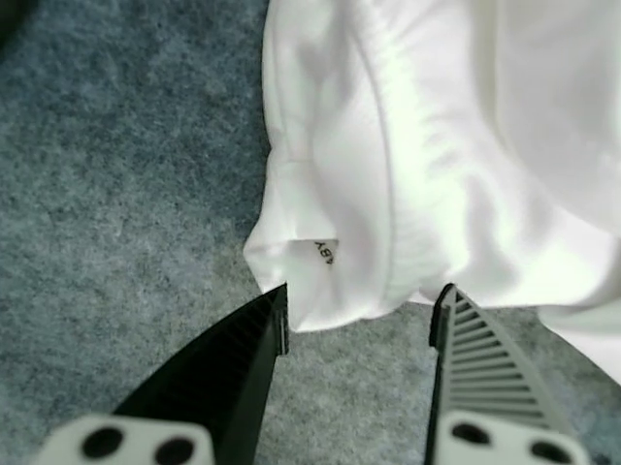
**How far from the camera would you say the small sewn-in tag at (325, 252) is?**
5.2 inches.

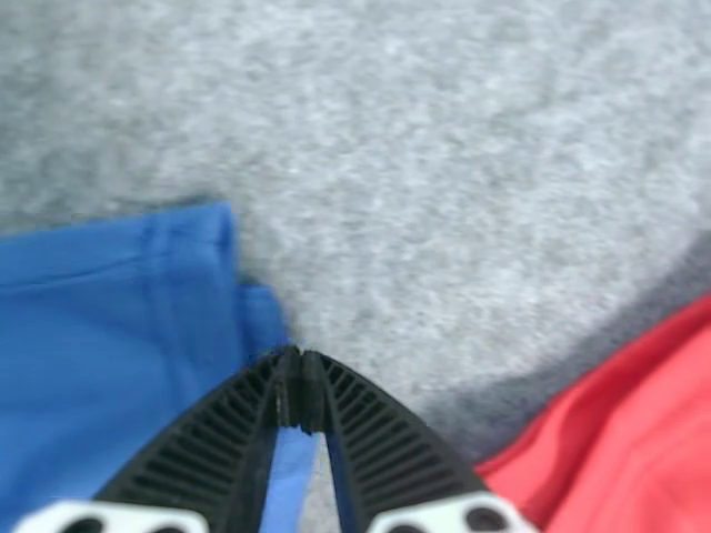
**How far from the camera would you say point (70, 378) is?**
4.5 inches.

